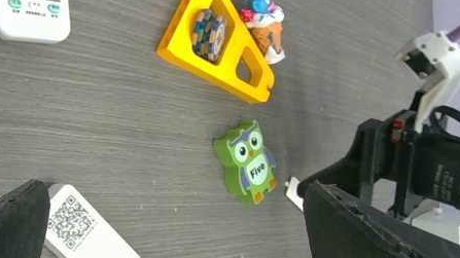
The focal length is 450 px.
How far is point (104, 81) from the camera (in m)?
0.331
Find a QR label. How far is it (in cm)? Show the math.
Location: (72, 221)
Edges: (57, 210), (86, 236)
Size in pixels = sqrt((86 - 57)^2 + (236 - 210)^2) = 39 px
Real size ≈ 2.6 cm
Depth = focal length * real size / size in pixels = 450 * 2.6 / 39 = 30.0 cm
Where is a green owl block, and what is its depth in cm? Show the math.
Location: (245, 157)
Edges: (230, 130), (262, 198)
Size in pixels = sqrt((262 - 230)^2 + (198 - 130)^2) = 75 px
Real size ≈ 7.1 cm
Depth = focal length * real size / size in pixels = 450 * 7.1 / 75 = 42.6 cm
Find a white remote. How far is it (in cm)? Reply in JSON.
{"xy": [30, 19], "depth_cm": 27.3}
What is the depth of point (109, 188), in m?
0.328
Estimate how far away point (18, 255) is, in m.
0.117
